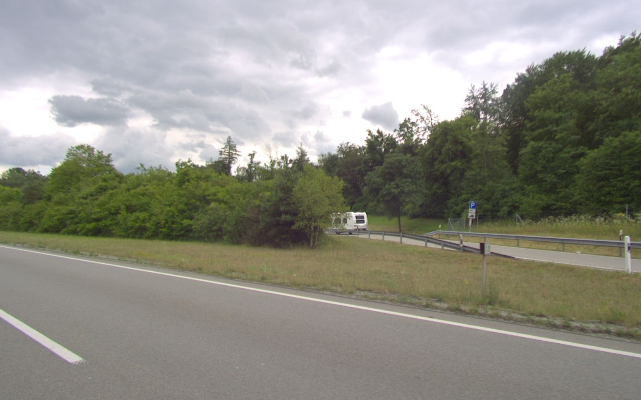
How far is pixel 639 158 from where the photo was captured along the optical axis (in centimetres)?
2977

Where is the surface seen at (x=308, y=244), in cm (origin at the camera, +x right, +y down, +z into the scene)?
(-74, 278, 2715)

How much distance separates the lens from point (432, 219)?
59792 millimetres

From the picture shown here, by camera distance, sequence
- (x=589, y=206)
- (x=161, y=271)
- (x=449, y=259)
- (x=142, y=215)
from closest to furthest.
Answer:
(x=161, y=271) → (x=449, y=259) → (x=589, y=206) → (x=142, y=215)

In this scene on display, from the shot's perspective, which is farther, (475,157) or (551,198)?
(475,157)

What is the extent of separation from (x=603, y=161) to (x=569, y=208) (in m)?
8.38

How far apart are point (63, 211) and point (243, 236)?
2977cm

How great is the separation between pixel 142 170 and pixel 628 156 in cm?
4894

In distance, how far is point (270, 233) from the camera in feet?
92.9

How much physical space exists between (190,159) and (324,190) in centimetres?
1713

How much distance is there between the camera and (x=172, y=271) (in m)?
11.6

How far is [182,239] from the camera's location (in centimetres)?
3382

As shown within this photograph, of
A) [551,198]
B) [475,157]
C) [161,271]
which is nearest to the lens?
[161,271]

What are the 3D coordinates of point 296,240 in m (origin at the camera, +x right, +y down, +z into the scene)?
(-1.53, 2.49, 26.70)

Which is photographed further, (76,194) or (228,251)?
(76,194)

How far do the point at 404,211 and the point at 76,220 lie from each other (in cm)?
4489

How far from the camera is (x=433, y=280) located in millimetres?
11415

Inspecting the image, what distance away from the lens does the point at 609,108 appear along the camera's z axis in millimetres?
40296

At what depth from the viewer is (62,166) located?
7031cm

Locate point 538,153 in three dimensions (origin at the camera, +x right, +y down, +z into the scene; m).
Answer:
(23.45, -4.83, 44.89)

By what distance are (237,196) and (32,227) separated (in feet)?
147

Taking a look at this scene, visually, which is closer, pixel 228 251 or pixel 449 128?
pixel 228 251

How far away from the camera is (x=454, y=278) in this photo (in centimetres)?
1211
